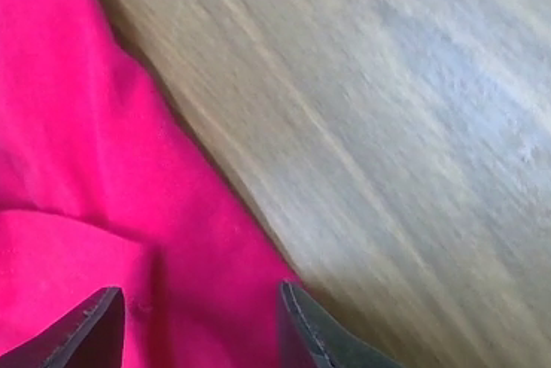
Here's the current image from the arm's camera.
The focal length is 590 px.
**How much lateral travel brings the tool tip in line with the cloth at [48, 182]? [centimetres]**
4.8 centimetres to the left.

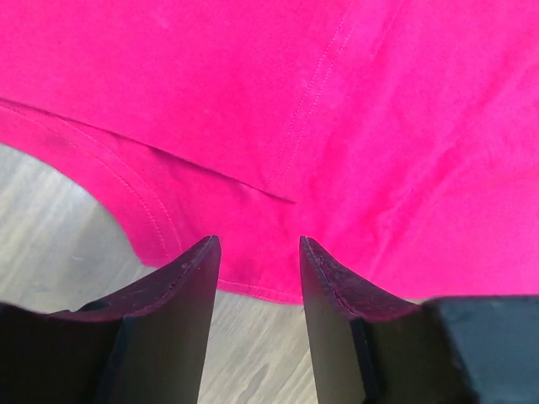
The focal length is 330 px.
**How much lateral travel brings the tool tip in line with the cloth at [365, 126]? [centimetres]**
6.6 centimetres to the right.

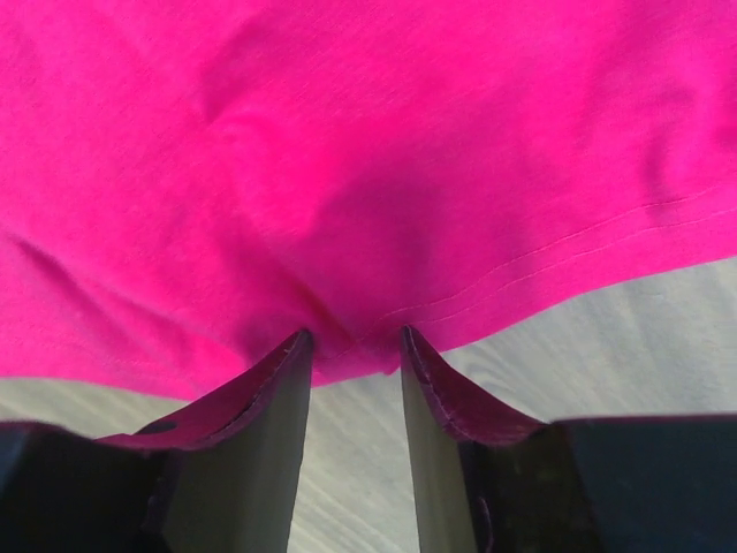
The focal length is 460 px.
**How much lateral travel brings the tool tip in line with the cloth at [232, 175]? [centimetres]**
3.3 centimetres to the left.

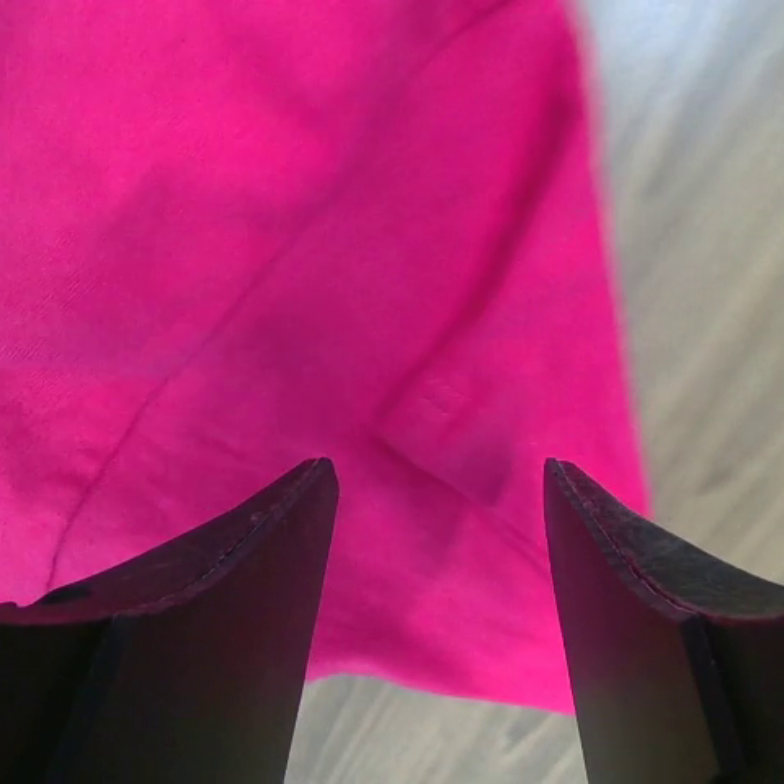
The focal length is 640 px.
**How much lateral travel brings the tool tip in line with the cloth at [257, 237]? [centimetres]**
3.9 centimetres to the left.

